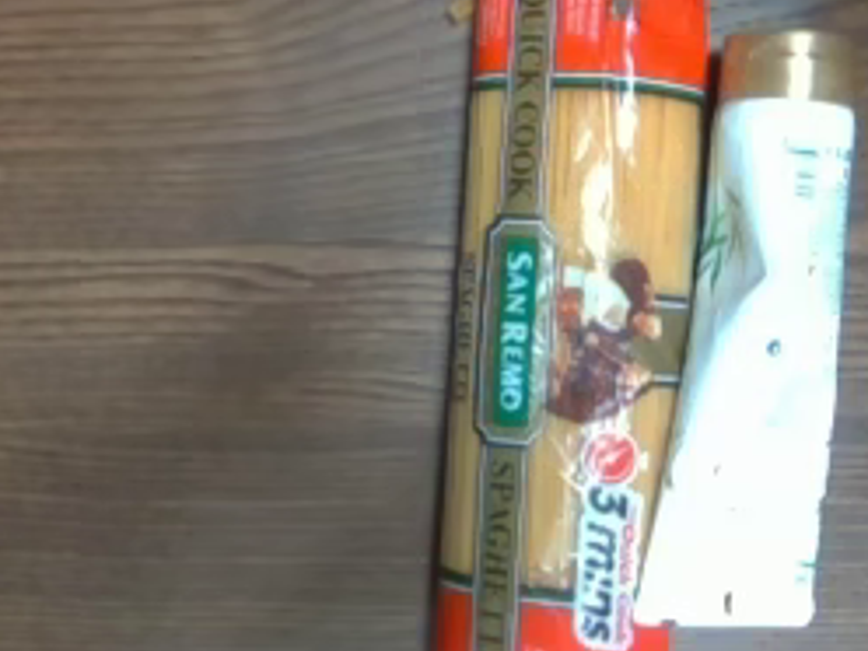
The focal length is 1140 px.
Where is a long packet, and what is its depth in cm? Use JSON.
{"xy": [593, 40], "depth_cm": 40.7}
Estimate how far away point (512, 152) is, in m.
0.41
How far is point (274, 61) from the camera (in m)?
0.45
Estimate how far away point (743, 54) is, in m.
0.40
